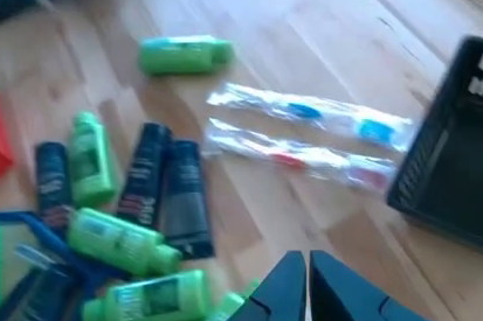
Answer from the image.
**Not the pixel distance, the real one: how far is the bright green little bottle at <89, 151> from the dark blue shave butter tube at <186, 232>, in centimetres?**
12.8 cm

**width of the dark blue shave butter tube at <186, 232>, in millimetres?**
35 mm

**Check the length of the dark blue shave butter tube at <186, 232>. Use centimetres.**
10.5 cm

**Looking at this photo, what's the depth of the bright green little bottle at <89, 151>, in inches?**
13.8 in

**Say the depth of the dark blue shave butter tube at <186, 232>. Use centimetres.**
31.5 cm

